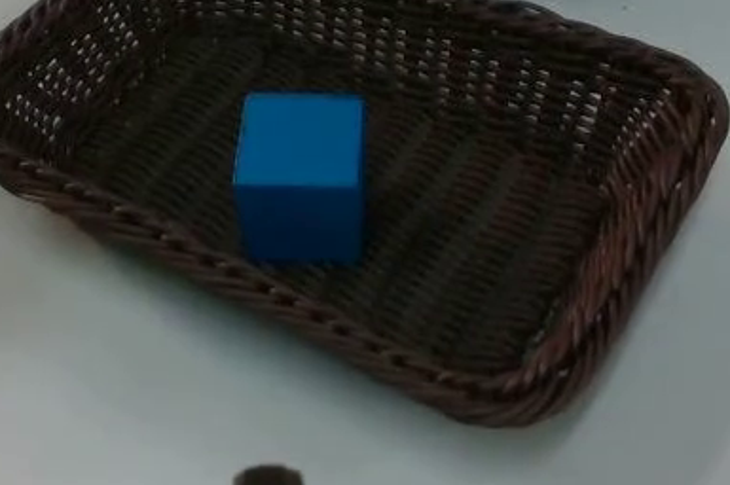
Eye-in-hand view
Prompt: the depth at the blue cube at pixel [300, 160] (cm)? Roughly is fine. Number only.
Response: 45

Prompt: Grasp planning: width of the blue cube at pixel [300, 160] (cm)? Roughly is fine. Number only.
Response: 5

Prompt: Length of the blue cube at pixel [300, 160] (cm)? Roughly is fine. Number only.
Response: 7

